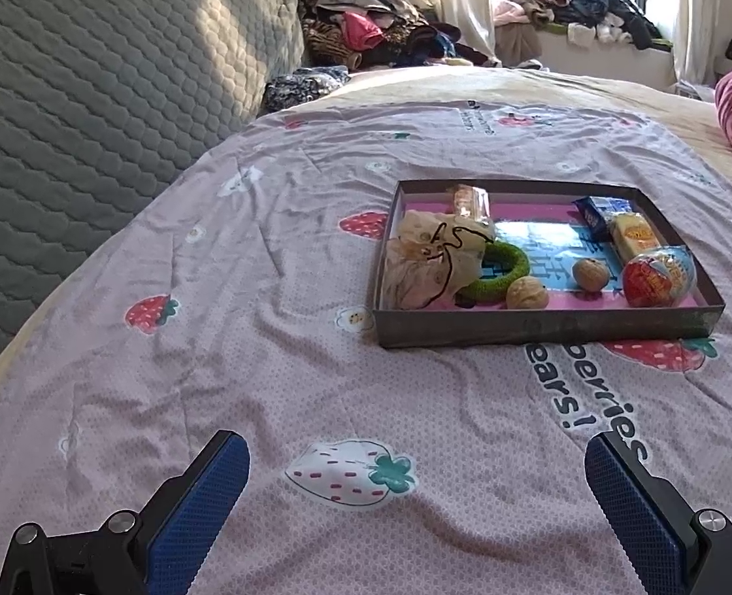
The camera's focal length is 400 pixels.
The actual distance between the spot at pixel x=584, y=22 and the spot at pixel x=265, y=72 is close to 2295 millimetres.
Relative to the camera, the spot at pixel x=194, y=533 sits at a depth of 78 millimetres.
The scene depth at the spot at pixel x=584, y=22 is 1987 millimetres.
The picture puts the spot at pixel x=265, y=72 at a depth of 1117 millimetres.
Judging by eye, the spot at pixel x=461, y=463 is 218 millimetres from the camera.
